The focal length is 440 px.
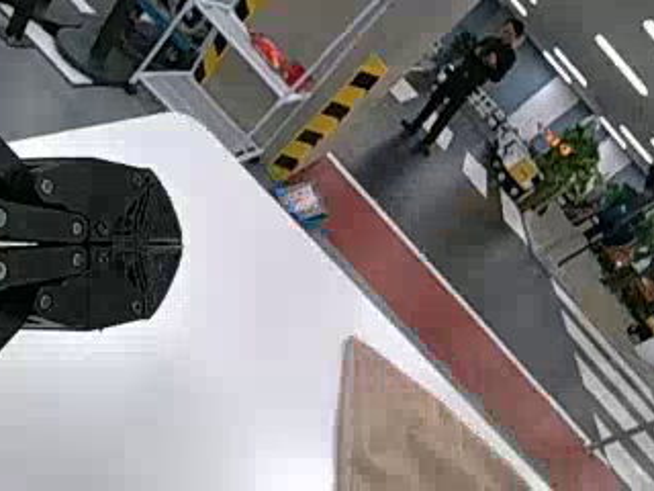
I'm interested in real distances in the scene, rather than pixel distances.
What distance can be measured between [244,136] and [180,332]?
6.651 feet

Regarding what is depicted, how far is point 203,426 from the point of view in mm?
316

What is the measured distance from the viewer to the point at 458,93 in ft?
17.128

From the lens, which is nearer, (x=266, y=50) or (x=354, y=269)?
(x=266, y=50)

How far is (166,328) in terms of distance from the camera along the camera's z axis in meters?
0.344

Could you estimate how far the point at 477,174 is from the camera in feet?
23.472

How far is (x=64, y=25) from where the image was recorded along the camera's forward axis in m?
1.837

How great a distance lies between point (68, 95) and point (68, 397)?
175.3 centimetres

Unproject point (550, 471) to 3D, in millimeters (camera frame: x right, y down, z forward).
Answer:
(1310, 1324, 2568)

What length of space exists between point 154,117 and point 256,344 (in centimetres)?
28.9

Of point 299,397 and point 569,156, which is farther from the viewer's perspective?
point 569,156

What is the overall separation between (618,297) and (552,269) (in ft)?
11.132

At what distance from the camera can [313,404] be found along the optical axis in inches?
15.94

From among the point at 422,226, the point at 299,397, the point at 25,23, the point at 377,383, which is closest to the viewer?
the point at 299,397

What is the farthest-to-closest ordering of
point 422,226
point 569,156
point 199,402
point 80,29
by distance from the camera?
1. point 569,156
2. point 422,226
3. point 80,29
4. point 199,402

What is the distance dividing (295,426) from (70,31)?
2100 mm

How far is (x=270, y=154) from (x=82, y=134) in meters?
1.909

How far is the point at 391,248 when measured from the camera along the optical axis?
292.4cm

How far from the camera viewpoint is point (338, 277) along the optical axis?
56.9 centimetres

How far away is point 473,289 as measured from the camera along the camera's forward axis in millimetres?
3574

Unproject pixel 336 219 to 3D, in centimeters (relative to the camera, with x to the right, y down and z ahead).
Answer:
(5.4, -15.2, 263.0)

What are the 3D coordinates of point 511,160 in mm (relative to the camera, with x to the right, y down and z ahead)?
(3525, -1619, 8391)

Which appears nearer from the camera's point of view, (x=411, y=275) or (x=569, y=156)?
(x=411, y=275)
